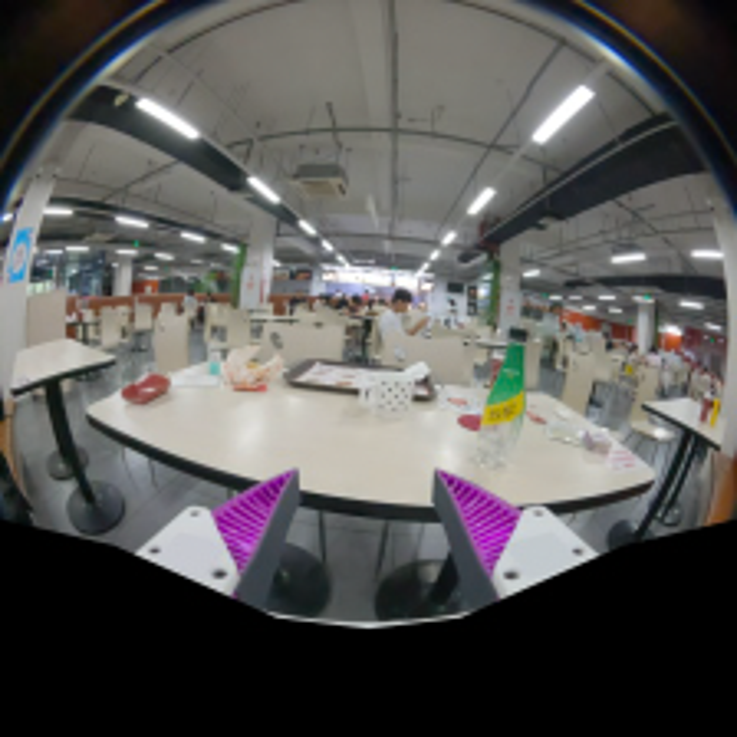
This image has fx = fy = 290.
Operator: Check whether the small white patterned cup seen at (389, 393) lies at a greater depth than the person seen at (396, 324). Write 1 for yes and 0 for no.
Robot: 0
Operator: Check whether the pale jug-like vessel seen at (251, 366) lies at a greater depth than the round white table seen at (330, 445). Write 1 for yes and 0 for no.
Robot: 1
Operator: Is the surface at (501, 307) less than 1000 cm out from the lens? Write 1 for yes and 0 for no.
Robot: 1
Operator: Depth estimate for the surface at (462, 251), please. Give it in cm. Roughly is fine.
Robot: Close to 740 cm.
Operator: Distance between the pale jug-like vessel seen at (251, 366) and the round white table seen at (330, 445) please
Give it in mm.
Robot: Approximately 384 mm.
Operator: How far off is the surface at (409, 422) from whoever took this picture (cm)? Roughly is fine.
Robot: It's 55 cm away.
